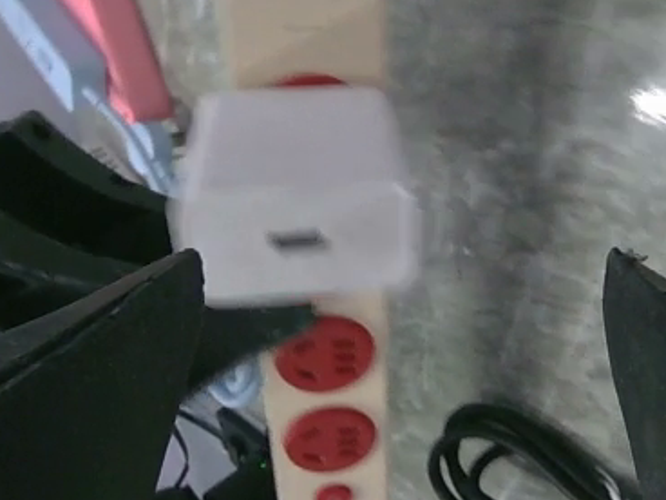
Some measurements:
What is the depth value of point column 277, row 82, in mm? It's roughly 202 mm from the lens.
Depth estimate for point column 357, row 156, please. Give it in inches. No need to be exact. Roughly 7 in from the viewpoint.
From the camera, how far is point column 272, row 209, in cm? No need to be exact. It's about 16 cm away.
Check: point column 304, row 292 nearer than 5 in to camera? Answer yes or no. no
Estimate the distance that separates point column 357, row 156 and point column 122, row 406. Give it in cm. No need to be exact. About 8 cm, straight-line.
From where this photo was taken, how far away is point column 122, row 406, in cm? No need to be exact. 12 cm from the camera.
